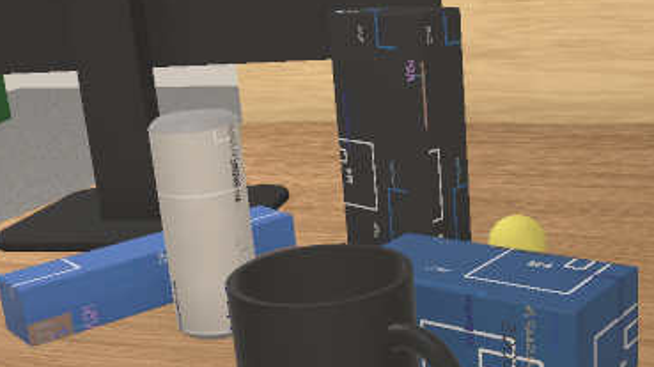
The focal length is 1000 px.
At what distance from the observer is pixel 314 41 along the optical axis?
806 millimetres

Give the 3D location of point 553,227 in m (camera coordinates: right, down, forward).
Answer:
(0.176, 0.034, 0.770)

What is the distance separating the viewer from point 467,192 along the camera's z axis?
699 millimetres

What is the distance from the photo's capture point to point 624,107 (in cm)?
111.4

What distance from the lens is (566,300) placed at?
0.431 m

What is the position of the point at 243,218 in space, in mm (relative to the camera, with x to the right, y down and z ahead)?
(-50, 22, 608)

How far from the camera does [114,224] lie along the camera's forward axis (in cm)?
85.7

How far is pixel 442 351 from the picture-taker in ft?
1.197

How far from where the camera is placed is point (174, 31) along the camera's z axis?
0.836 metres

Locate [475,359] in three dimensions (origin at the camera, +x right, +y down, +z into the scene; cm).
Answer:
(6.9, 8.1, 45.7)

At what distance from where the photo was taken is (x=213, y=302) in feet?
1.986

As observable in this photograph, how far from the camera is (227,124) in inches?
23.26
